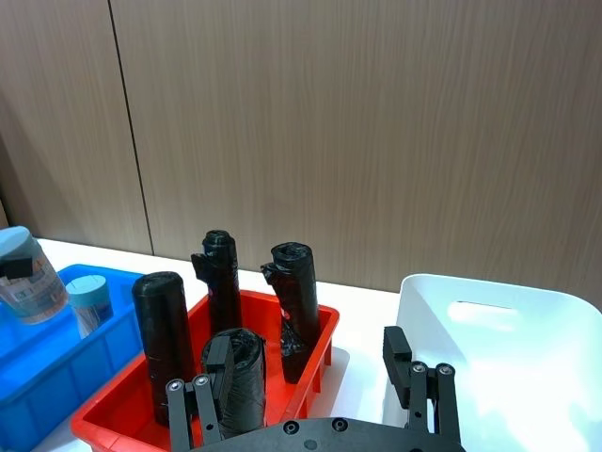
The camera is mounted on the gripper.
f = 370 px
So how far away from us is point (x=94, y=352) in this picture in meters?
approximately 0.414 m

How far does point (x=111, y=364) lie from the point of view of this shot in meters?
approximately 0.444 m

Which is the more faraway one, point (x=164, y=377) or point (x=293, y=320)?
point (x=293, y=320)

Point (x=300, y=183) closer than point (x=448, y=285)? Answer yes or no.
no

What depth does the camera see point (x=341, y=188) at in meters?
approximately 0.593 m

